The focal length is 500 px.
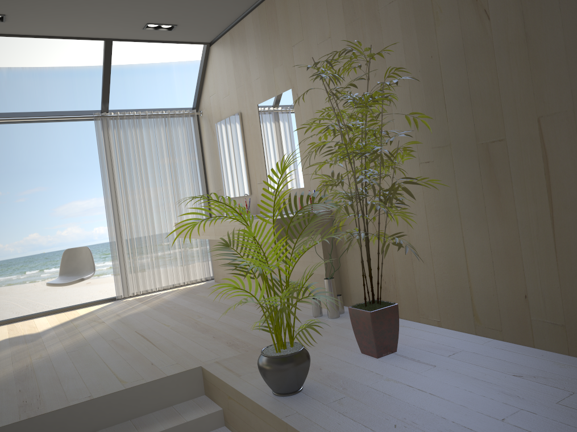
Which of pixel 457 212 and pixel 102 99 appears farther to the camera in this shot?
pixel 102 99

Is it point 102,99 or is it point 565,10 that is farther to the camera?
point 102,99

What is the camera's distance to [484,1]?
2.57 m

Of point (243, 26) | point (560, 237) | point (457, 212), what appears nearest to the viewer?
point (560, 237)

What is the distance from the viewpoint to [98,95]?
49.6 feet

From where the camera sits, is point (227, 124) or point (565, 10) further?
point (227, 124)

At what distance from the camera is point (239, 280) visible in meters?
2.32

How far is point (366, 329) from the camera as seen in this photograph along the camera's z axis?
279 cm

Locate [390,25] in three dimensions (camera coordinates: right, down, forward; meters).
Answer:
(0.66, -1.23, 3.17)

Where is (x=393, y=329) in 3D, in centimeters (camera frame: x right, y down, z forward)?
(58, 62, 282)

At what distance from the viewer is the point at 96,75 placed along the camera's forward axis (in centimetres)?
1510

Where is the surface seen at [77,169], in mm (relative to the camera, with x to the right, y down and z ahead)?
(-6300, -1392, 14932)

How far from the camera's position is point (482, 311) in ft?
9.50

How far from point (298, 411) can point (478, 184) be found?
1.53 m

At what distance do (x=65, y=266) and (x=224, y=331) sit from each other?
2332 millimetres

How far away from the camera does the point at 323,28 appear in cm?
379

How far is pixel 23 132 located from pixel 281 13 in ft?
41.4

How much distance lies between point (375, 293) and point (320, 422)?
65.8 inches

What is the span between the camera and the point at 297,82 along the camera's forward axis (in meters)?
4.20

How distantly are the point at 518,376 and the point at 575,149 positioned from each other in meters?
1.07

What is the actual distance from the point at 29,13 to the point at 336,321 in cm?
360

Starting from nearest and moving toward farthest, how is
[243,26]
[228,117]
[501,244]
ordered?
[501,244] < [243,26] < [228,117]

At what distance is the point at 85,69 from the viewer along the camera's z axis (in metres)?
15.0
